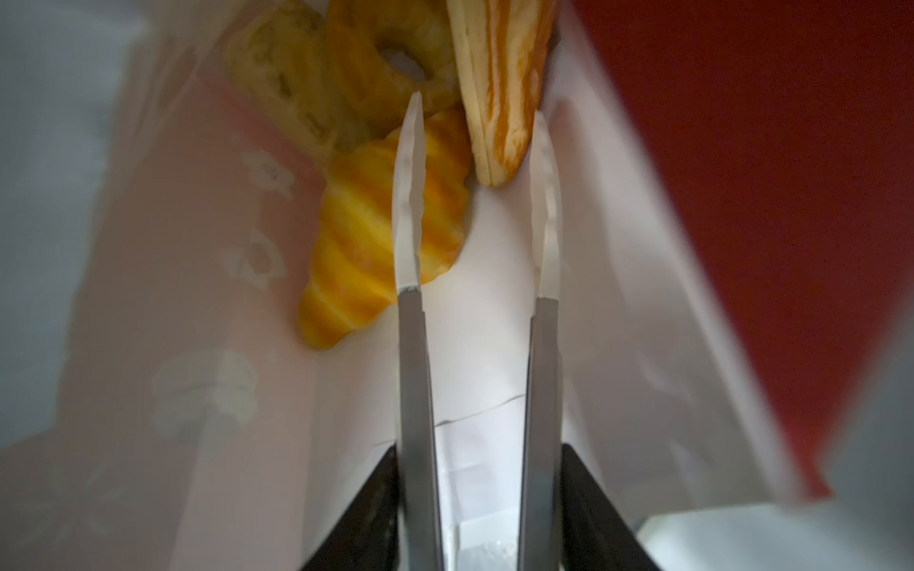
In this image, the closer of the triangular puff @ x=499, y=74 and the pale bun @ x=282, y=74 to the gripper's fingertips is the triangular puff.
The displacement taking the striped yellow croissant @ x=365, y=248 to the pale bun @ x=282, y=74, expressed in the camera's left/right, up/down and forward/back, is 0.058 m to the left, 0.103 m up and 0.015 m forward.
